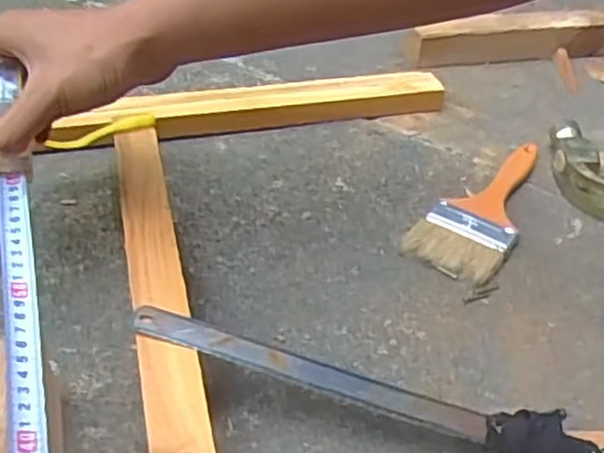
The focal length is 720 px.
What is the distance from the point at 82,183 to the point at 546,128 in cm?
43.6

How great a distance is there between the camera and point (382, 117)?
2.281 ft

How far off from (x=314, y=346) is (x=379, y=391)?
7.6cm

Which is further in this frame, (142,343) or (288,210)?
(288,210)

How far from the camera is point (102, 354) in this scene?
463 mm

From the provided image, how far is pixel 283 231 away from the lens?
0.563 m

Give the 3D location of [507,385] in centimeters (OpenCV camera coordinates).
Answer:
(13.1, 10.1, 45.2)

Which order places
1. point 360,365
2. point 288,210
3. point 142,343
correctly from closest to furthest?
point 142,343, point 360,365, point 288,210

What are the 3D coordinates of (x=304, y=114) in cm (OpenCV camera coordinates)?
(0.3, -10.6, 67.8)

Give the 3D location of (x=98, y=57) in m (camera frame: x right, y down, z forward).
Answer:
(-0.122, -0.102, 0.433)

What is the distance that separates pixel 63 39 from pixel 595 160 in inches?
17.18

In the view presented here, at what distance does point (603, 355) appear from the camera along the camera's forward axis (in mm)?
478

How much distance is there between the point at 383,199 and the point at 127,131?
0.718 ft

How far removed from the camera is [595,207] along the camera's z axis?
586 mm

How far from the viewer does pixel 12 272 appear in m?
0.428

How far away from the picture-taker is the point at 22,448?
344 mm

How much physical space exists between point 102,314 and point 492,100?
18.12 inches

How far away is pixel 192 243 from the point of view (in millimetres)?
547

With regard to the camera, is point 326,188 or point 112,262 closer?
point 112,262

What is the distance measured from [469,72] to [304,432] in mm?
508

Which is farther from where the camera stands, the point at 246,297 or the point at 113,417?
the point at 246,297

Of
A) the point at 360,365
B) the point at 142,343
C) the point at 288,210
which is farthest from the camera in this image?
the point at 288,210

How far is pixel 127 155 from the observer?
21.89 inches
